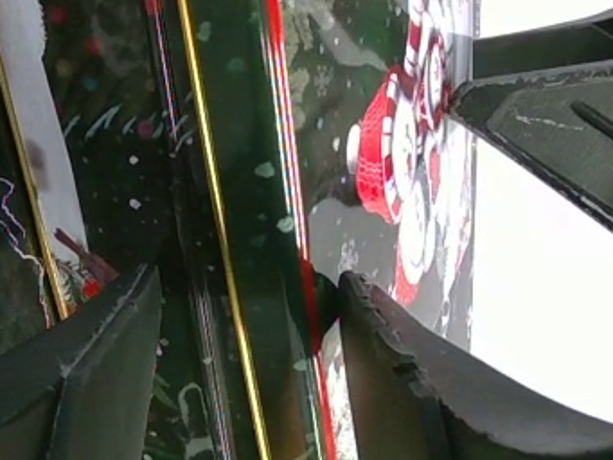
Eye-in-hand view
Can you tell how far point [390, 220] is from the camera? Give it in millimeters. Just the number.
183
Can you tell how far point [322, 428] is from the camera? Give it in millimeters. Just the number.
152
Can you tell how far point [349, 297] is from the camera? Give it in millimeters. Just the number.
139
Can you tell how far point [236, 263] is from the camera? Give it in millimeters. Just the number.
136
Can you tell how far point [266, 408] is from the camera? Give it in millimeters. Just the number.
151
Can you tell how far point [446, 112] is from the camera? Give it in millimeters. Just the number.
230
